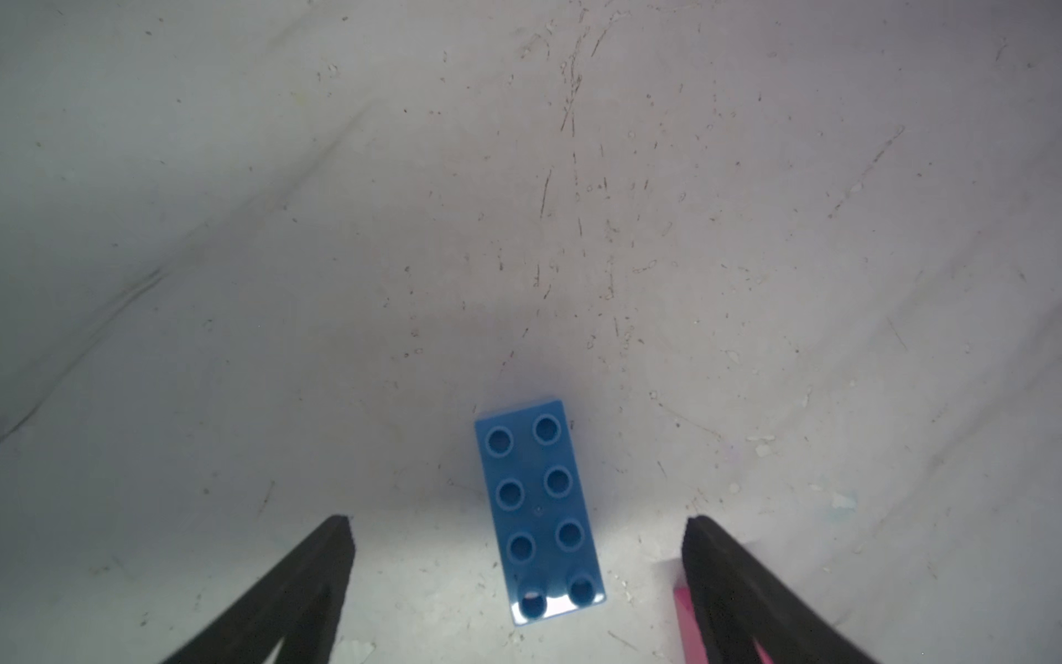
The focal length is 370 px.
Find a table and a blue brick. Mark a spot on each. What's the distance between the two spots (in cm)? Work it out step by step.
Table: pixel (516, 201), depth ≈ 15.4 cm
Blue brick: pixel (540, 512), depth ≈ 12.3 cm
Gap in the image plane ≈ 10.6 cm
Depth gap = 15.4 - 12.3 = 3.1 cm
Straight-line distance = √(gap in the image plane² + depth gap²) = √(10.6² + 3.1²) = 11.0 cm
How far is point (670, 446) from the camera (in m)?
0.145
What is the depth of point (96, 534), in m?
0.137
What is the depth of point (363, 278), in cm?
14.9
